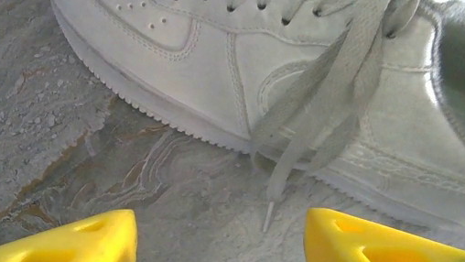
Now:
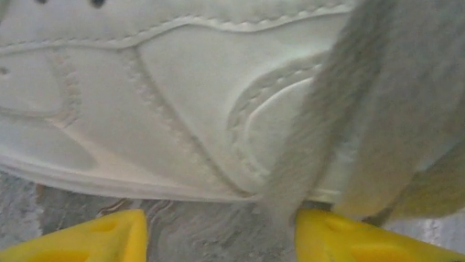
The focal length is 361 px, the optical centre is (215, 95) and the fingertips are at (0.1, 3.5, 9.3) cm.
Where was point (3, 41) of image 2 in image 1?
[175, 7]
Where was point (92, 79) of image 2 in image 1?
[206, 41]
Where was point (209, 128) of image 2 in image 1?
[252, 83]
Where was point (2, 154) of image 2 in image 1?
[122, 64]
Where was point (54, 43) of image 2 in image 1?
[199, 18]
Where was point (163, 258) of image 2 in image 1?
[171, 171]
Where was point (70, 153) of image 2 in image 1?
[167, 75]
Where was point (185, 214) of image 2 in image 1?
[195, 150]
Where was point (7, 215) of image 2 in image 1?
[86, 108]
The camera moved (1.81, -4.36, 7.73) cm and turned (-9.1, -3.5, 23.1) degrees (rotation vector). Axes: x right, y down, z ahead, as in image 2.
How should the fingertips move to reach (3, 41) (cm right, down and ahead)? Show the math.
Match in image 1: (175, 7)
Lens distortion: small
Corrected for the turn = (175, 7) rotated by (9.1, 3.5, -23.1) degrees = (151, -34)
Disparity in x = 151 - 3 = 148 px
Pixels from centre = 151 - 215 = -64 px
Depth = (focal length × move right - pixels from centre × move ahead) / disparity = (361 × 1.81 - (-64) × 7.73) / 148 = (653.41 - (-494.72)) / 148 = 1148.13 / 148 = 7.8 cm
Right of the camera = (x - centre x) × depth / focal length = (3 - 215) × 7.8 / 361 = -4.6 cm
Down from the camera = (y - centre y) × depth / focal length = (41 - 95) × 7.8 / 361 = -1.2 cm
Offset = (right, down, depth) - fingertips = (-4.6, -1.2, 7.8) - (0.1, 3.5, 9.3) = (-4.7, -4.7, -1.5) cm
Between the fingers? no
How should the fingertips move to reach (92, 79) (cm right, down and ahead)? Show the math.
Match in image 1: (206, 41)
Lens distortion: small
Corrected for the turn = (206, 41) rotated by (9.1, 3.5, -23.1) degrees = (195, -14)
Disparity in x = 195 - 92 = 103 px
Pixels from centre = 195 - 215 = -20 px
Depth = (focal length × move right - pixels from centre × move ahead) / disparity = (361 × 1.81 - (-20) × 7.73) / 103 = (653.41 - (-154.6)) / 103 = 808.01 / 103 = 7.8 cm
Right of the camera = (x - centre x) × depth / focal length = (92 - 215) × 7.8 / 361 = -2.7 cm
Down from the camera = (y - centre y) × depth / focal length = (79 - 95) × 7.8 / 361 = -0.3 cm
Offset = (right, down, depth) - fingertips = (-2.7, -0.3, 7.8) - (0.1, 3.5, 9.3) = (-2.8, -3.8, -1.5) cm
Between the fingers? no
